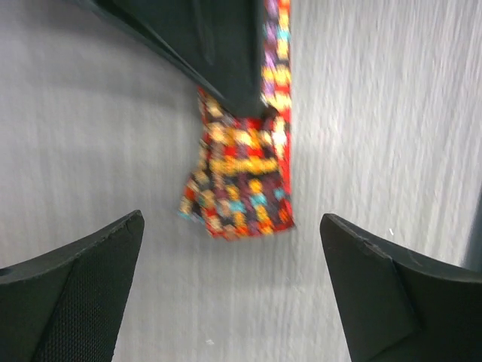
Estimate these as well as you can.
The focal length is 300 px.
Question for the scene: gripper goes 0.031 meters ahead in its facing direction — is the fabric at column 238, row 188 still beyond it? Reply YES or NO.
Answer: NO
